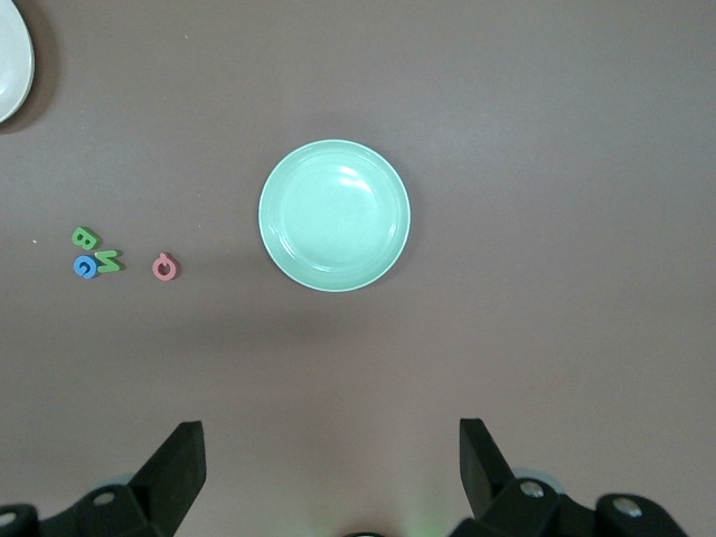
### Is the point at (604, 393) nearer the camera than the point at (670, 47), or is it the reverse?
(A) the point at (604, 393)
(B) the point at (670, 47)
B

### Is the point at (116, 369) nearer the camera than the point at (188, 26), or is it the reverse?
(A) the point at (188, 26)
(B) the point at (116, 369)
A

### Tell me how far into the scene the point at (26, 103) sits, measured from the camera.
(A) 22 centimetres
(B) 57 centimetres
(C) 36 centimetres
B

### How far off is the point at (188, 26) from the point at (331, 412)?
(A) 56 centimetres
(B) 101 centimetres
A

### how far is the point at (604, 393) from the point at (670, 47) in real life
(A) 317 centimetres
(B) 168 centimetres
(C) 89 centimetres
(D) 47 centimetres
D

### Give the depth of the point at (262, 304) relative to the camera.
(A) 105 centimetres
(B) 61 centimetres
B

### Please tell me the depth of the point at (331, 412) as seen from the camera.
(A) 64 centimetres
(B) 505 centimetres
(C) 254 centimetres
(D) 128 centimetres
A

